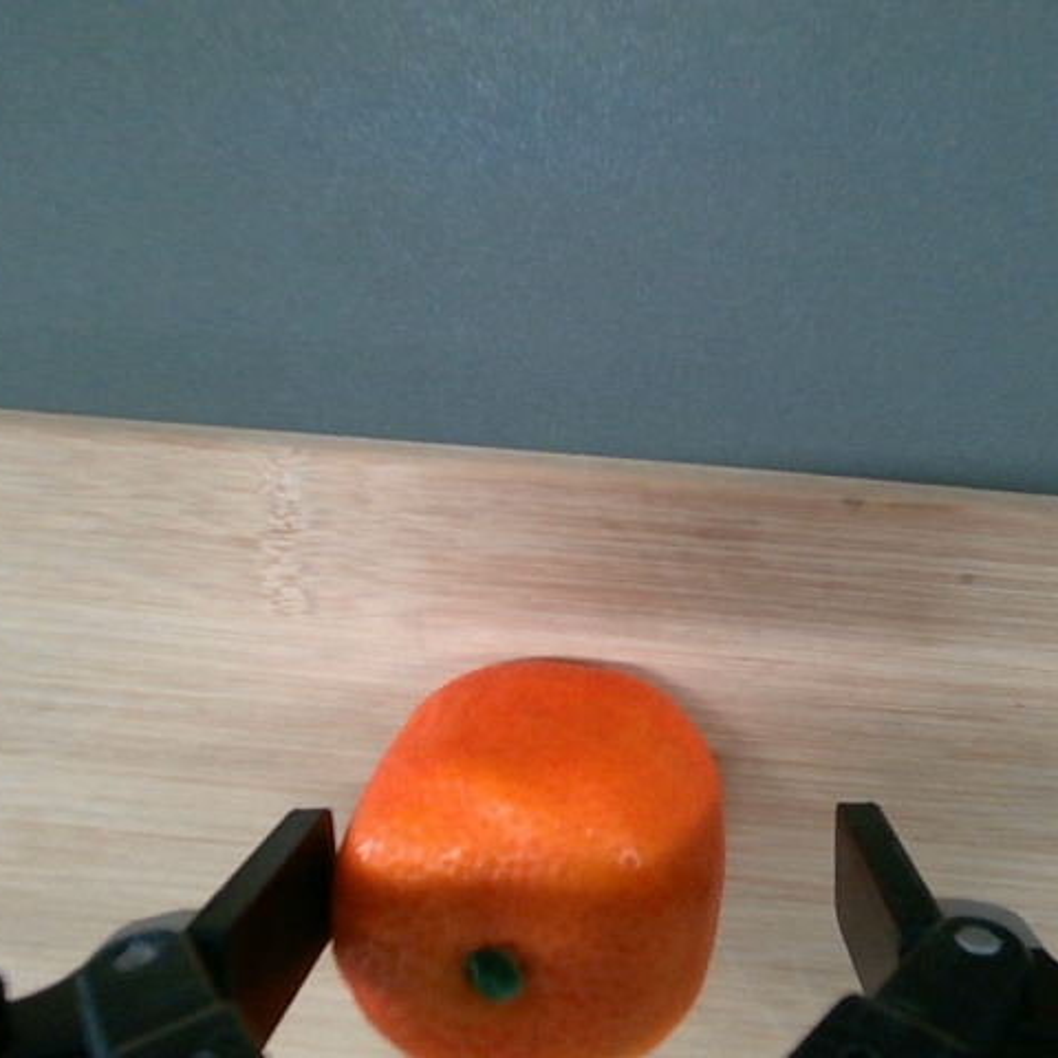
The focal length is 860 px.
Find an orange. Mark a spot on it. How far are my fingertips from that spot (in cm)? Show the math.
Where the fingertips would meet: at (589, 861), depth ≈ 16.4 cm
Orange: at (532, 858), depth ≈ 13.0 cm
Forward = object depth − fingertip depth = 13.0 − 16.4 = -3.4 cm
Right of the fingertips ≈ -0.7 cm
Down from the fingertips ≈ -1.3 cm
Total distance = √(forward² + right² + down²) = √((-3.4)² + (-0.7)² + (-1.3)²) = 3.7 cm
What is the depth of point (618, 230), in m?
0.163
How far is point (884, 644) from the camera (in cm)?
16.8
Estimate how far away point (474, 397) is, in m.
0.174
